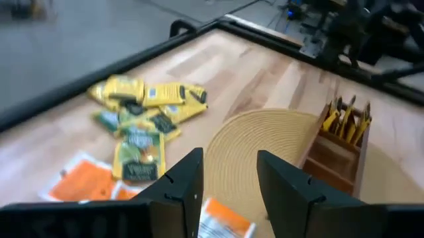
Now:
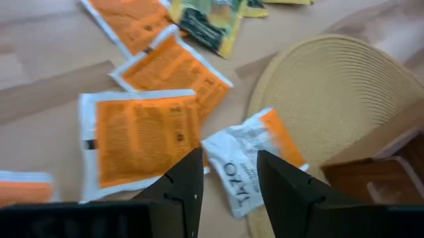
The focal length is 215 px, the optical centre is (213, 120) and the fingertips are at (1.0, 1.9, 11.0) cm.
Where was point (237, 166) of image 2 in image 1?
out of view
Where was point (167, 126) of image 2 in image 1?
out of view
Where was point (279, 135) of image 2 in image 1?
[223, 215]
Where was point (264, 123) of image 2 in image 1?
[208, 212]
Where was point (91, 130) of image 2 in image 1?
out of view
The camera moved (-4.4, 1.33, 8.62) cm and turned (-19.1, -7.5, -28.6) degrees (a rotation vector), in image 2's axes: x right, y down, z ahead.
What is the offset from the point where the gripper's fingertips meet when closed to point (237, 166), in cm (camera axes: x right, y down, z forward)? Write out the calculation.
In image 1: out of view, so can't triangulate
Depth: about 16.0 cm
Right of the camera = (x - centre x) * depth / focal length = (237 - 213) * 16.0 / 215 = 1.8 cm
Down from the camera = (y - centre y) * depth / focal length = (166 - 120) * 16.0 / 215 = 3.4 cm
Offset = (right, down, depth) - fingertips = (1.8, 3.4, 16.0) - (1.0, 1.9, 11.0) = (0.8, 1.5, 5.0) cm
Between the fingers? no
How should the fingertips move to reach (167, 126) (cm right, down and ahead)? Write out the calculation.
In image 1: out of view, so can't triangulate
Depth: about 15.3 cm
Right of the camera = (x - centre x) * depth / focal length = (167 - 213) * 15.3 / 215 = -3.3 cm
Down from the camera = (y - centre y) * depth / focal length = (126 - 120) * 15.3 / 215 = 0.4 cm
Offset = (right, down, depth) - fingertips = (-3.3, 0.4, 15.3) - (1.0, 1.9, 11.0) = (-4.3, -1.5, 4.3) cm
Between the fingers? no
